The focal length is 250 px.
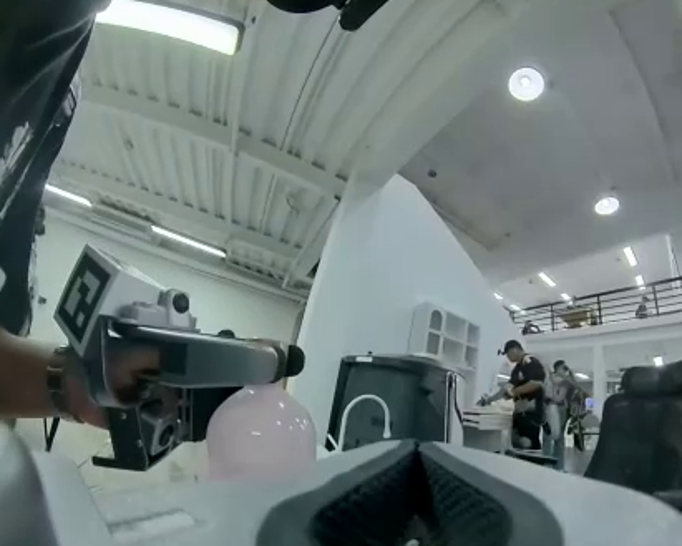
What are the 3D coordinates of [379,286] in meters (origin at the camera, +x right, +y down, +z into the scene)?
(0.416, 0.142, 2.755)

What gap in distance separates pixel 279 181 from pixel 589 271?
27.998 feet

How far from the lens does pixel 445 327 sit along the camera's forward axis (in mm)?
2743

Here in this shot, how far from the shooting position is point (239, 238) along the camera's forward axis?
146.11 inches

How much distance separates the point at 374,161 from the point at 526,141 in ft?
13.959

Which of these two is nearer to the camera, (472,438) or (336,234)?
(336,234)

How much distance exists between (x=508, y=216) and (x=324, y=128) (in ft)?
19.098

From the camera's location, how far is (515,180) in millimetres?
4690

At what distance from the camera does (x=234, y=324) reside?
4.630 metres

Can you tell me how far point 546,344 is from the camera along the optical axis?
457.5 cm

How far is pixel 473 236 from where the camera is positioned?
270.88 inches

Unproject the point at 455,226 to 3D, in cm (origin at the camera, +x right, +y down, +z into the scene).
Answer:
(322.4, -143.8, 672.7)

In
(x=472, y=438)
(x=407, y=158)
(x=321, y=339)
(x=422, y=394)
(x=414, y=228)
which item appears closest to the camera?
(x=422, y=394)

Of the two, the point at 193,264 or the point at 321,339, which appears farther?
the point at 193,264

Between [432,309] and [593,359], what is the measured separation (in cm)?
482.4

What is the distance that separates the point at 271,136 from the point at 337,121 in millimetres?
655

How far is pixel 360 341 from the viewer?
252.1cm

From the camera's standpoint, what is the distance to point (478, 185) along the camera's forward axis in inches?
207.06

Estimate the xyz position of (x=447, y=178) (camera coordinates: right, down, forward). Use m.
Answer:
(2.375, -2.311, 5.452)

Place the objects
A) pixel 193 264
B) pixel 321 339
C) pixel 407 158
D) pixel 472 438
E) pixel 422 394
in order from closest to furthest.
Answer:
pixel 422 394
pixel 321 339
pixel 407 158
pixel 472 438
pixel 193 264

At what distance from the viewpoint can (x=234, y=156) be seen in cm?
218.9

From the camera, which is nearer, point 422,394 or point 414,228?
point 422,394

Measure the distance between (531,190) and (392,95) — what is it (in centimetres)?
510.4
